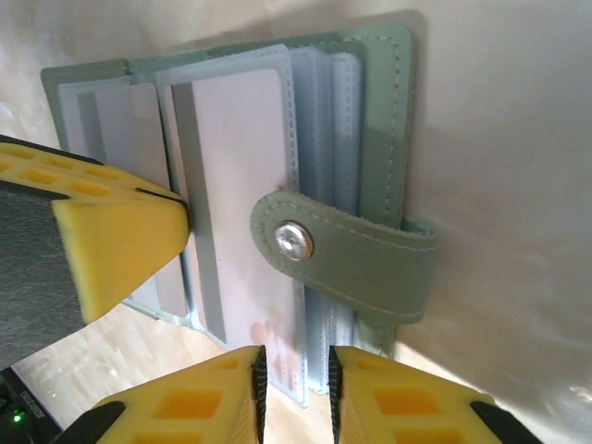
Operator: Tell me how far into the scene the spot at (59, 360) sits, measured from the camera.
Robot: about 28.9 cm
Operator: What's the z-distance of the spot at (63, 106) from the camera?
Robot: about 15.4 cm
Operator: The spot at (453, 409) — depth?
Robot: about 6.1 cm
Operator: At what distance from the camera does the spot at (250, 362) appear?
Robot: about 8.1 cm
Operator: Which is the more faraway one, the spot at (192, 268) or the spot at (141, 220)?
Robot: the spot at (192, 268)
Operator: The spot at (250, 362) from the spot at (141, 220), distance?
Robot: about 5.2 cm
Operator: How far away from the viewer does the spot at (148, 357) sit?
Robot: about 19.4 cm
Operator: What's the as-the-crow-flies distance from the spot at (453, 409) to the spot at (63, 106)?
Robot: about 17.7 cm
